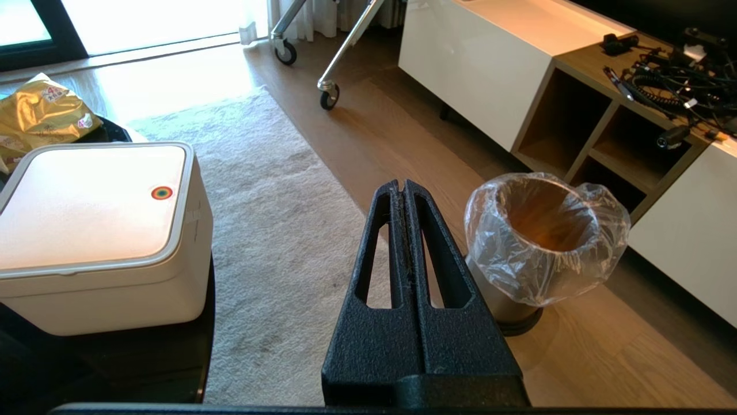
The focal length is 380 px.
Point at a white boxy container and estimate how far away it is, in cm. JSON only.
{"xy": [106, 214], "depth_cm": 30.6}
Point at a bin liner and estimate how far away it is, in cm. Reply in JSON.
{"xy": [546, 226], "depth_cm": 79.7}
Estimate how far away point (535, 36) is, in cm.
97.8
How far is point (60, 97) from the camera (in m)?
0.521
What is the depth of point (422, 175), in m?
1.228
